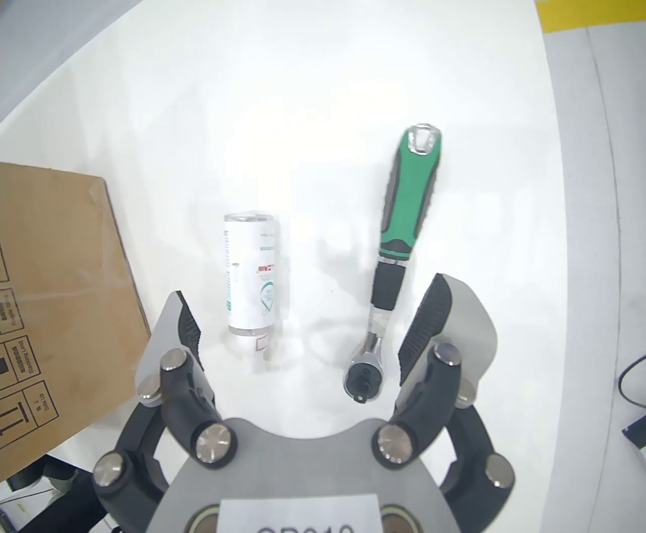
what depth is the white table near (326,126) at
About 18.1 cm.
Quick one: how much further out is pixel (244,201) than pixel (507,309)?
About 4.7 cm.
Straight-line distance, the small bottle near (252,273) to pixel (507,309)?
About 18.5 cm.
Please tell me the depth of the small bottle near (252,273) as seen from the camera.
About 17.9 cm.
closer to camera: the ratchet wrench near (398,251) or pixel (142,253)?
The ratchet wrench near (398,251).
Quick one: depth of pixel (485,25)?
About 14.0 cm.
